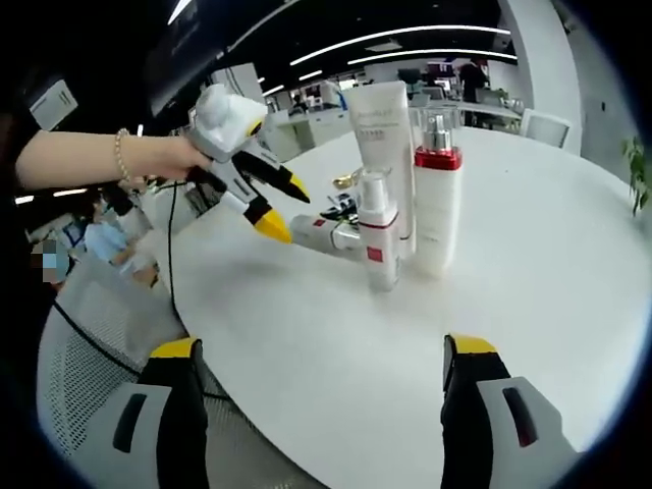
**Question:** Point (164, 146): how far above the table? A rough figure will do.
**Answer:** Its height is 21 cm.

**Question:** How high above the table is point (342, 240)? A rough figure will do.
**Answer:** It's 2 cm up.

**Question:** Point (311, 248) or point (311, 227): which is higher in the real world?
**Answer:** It's point (311, 227).

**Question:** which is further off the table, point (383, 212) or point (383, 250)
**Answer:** Point (383, 212) is higher.

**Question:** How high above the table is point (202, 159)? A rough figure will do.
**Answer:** Its height is 17 cm.

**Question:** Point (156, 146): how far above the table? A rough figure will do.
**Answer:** It's 22 cm up.

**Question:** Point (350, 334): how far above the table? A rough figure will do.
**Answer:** Its height is 0 cm.

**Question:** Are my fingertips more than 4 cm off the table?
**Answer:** yes

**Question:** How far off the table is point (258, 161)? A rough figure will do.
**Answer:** Its height is 13 cm.

